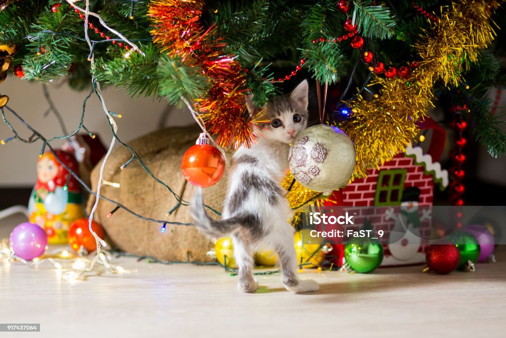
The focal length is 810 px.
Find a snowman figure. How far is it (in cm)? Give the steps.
Location: (406, 225)
Edge pixels: (400, 260), (413, 186)
Size in the image = sqrt((413 - 400)^2 + (260 - 186)^2) = 75 px
True size: about 14.1 cm
Depth = focal length * true size / size in the image = 810 * 14.1 / 75 = 152.3 cm
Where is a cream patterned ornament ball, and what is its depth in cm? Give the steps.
Location: (322, 158)
Edge pixels: (293, 143), (351, 173)
Size in the image = sqrt((351 - 293)^2 + (173 - 143)^2) = 65 px
True size: about 10.5 cm
Depth = focal length * true size / size in the image = 810 * 10.5 / 65 = 130.8 cm
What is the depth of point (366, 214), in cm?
150.9
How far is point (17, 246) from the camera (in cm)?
156.2
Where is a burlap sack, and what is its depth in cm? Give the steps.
Location: (153, 197)
Edge pixels: (145, 135), (164, 259)
Size in the image = sqrt((164 - 145)^2 + (259 - 135)^2) = 125 px
True size: about 25.3 cm
Depth = focal length * true size / size in the image = 810 * 25.3 / 125 = 163.9 cm
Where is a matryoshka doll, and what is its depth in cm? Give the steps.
Location: (56, 196)
Edge pixels: (55, 243), (57, 150)
Size in the image = sqrt((57 - 55)^2 + (243 - 150)^2) = 93 px
True size: about 20.0 cm
Depth = focal length * true size / size in the image = 810 * 20.0 / 93 = 174.2 cm
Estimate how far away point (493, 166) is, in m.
2.204
